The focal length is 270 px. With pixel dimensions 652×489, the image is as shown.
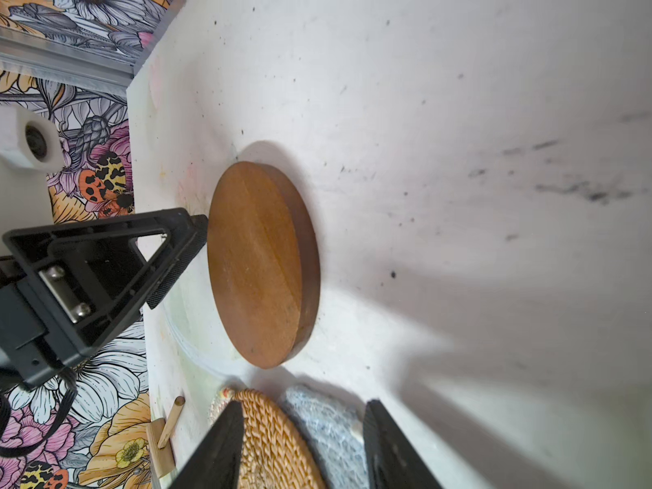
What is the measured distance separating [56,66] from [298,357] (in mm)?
569

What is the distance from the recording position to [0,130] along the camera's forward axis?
13.8 centimetres

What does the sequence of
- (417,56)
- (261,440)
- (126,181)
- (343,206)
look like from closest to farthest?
1. (417,56)
2. (343,206)
3. (261,440)
4. (126,181)

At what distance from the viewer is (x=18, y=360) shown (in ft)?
0.381

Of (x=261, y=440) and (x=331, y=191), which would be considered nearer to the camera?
(x=331, y=191)

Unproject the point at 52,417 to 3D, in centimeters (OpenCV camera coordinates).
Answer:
(-52.0, 30.6, 45.9)

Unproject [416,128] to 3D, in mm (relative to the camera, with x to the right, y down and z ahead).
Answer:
(27, -33, 89)

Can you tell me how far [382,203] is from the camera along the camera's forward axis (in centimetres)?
10.0

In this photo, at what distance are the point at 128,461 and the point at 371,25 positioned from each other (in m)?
0.851

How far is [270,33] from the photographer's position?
0.140 meters

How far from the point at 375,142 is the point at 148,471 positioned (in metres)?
0.865

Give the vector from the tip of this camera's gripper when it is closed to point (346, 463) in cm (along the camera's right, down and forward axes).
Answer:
(1.8, 3.1, 2.1)

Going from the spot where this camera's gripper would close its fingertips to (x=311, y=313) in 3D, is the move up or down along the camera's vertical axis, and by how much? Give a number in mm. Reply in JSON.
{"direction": "up", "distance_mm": 25}

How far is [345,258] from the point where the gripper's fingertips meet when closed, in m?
0.057

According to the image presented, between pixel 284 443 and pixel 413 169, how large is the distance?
13.4 centimetres

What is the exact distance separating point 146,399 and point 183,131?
0.608m

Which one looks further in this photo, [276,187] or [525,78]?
[276,187]

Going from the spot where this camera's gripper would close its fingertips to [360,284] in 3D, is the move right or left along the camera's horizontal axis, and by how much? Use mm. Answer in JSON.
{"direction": "right", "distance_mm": 23}

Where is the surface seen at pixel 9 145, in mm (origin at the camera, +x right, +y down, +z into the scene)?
(-174, -51, 139)

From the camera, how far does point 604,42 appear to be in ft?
0.203

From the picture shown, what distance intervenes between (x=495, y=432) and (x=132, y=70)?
628mm

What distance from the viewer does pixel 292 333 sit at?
12.6 cm

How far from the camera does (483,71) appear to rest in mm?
76

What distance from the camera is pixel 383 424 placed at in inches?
3.10

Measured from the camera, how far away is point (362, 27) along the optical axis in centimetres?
10.1

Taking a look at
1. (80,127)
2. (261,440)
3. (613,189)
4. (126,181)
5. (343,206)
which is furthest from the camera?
(126,181)
